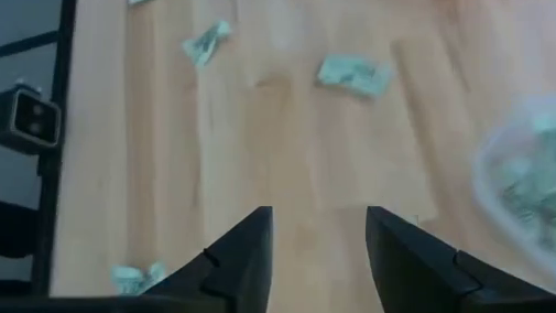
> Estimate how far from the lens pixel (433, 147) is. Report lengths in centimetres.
27.0
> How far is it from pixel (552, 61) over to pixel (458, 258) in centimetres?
28.3
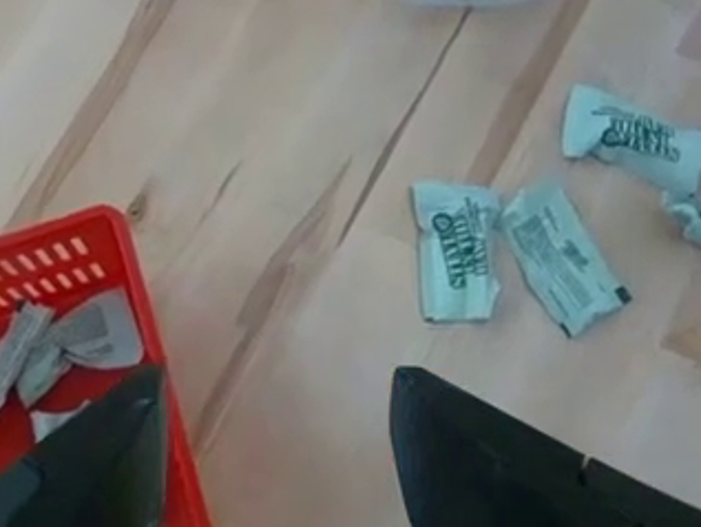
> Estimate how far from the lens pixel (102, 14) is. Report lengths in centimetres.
31.9
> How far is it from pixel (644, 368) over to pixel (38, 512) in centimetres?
29.1
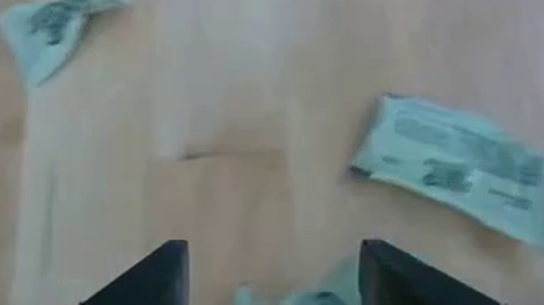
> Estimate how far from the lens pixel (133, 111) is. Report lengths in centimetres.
17.8
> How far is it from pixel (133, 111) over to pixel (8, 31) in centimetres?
5.9
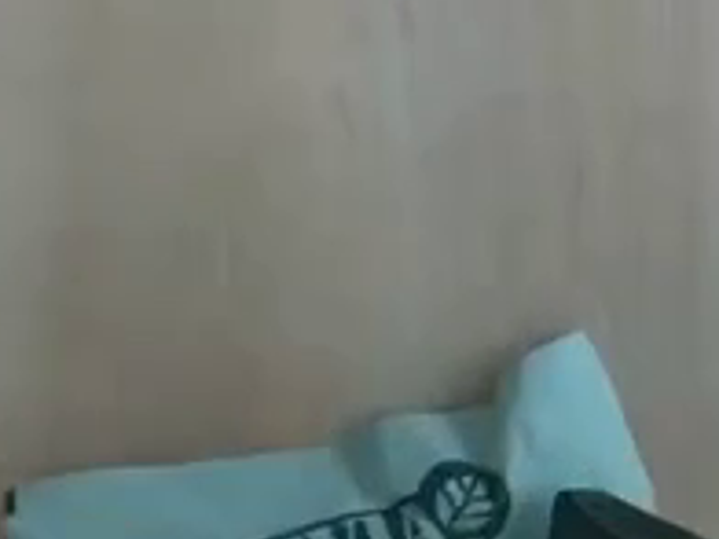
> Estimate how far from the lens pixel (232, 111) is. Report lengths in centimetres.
11.4
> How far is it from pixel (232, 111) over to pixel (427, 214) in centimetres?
2.1
